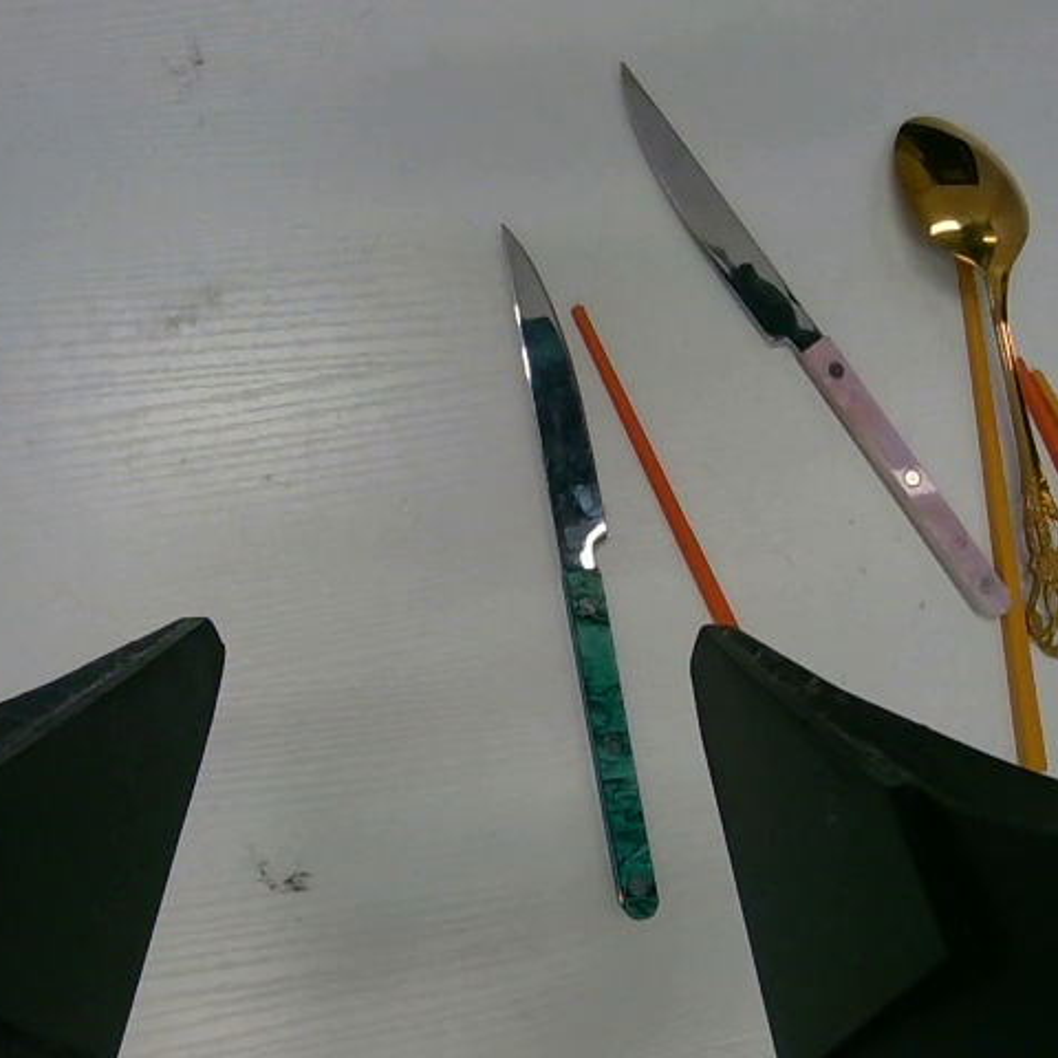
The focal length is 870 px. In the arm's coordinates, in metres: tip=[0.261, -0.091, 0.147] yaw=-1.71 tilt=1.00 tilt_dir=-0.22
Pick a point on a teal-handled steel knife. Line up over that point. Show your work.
Teal-handled steel knife: pixel (589, 640)
Spot straight below the gripper: (418, 640)
Gap right in the picture ~ 0.055 m
Gap up in the picture ~ 0.001 m
Picture right, in the arm's axes = (cos(yaw), sin(yaw)) = (cos(-1.71), sin(-1.71)) = (-0.139, -0.990)
Picture up, in the arm's axes = (-sin(yaw), cos(yaw)) = (0.990, -0.139)
Move = gap right * picture right + gap up * picture up = 0.055 * (-0.139, -0.990) + 0.001 * (0.990, -0.139) = (-0.007, -0.055) m
New position = tip + move = (0.261, -0.091) + (-0.007, -0.055) = (0.254, -0.146) m
Length of the move = sqrt((-0.007)**2 + (-0.055)**2) = 0.055 m
Lined up to begin with (within 0.02 m)? 0.055 >= 0.02, so no
